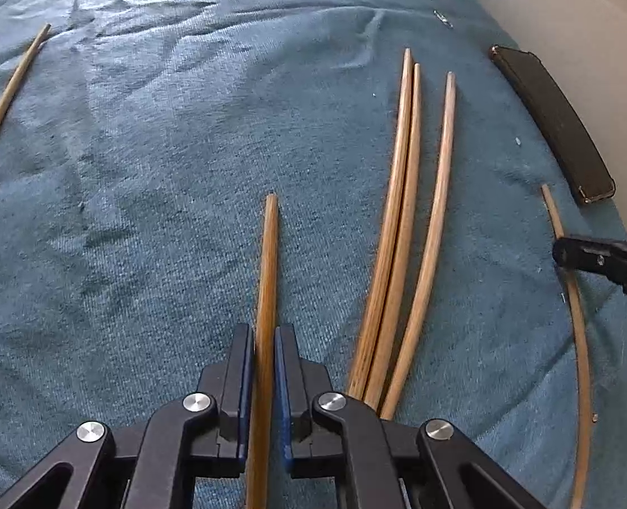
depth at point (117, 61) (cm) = 15.2
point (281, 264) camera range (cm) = 13.7
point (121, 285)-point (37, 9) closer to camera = point (121, 285)
